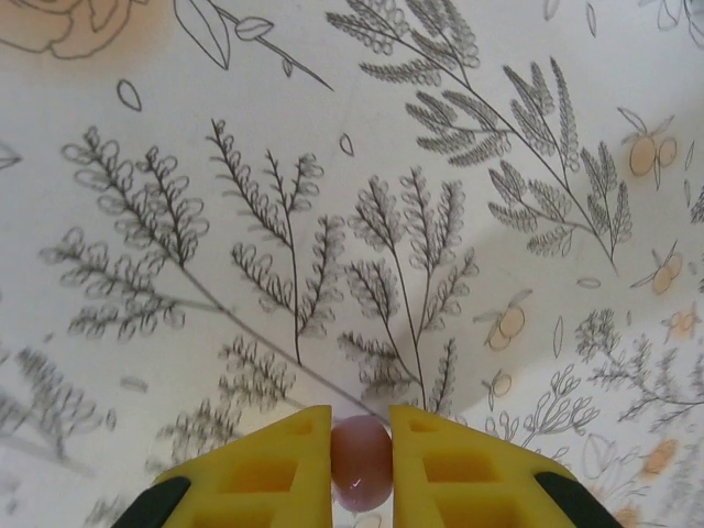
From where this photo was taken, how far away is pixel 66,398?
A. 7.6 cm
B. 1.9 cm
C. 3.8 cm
A
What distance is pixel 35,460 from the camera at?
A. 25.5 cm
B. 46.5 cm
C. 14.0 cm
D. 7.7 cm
D
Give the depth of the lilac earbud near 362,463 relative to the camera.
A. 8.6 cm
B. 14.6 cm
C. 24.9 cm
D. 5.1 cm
A
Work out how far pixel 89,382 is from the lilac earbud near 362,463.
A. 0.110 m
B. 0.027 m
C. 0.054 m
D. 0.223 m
C
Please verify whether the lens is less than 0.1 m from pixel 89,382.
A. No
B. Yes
B
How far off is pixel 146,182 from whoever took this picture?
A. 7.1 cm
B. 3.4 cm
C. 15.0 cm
A
